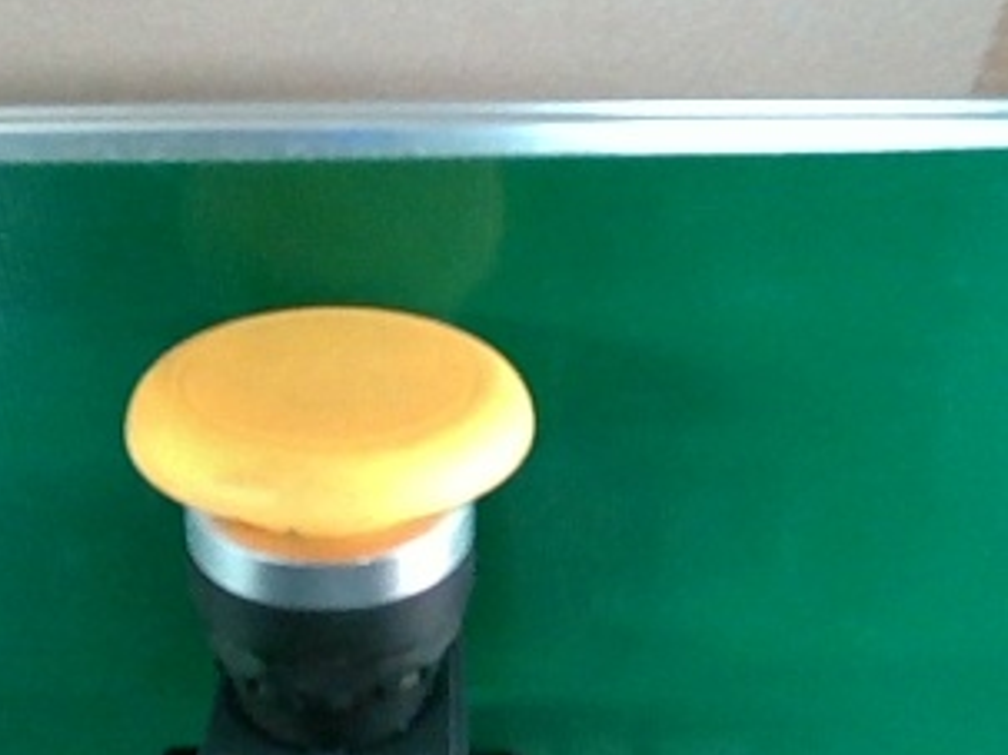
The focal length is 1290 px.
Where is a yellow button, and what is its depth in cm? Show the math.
Pixel: (340, 427)
Opposite edges: (128, 429), (530, 429)
Apparent size = 530 - 128 = 402 px
True size ≈ 3.9 cm
Depth = focal length · true size / apparent size = 1290 · 3.9 / 402 = 12.5 cm
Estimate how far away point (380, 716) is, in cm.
12.9
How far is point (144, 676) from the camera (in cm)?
15.7
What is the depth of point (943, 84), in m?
0.20
